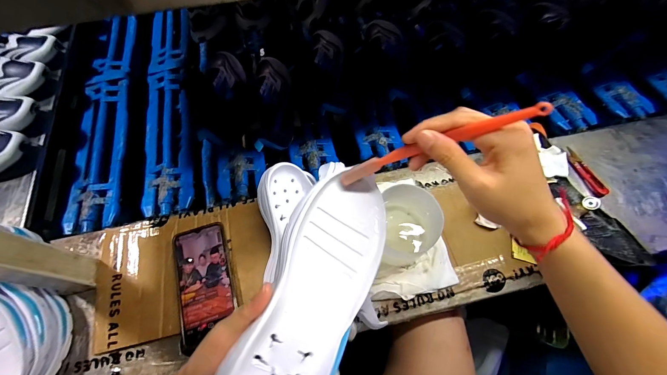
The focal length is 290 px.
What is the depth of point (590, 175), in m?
0.511
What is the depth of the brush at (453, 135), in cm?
23.6
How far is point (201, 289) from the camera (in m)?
0.416
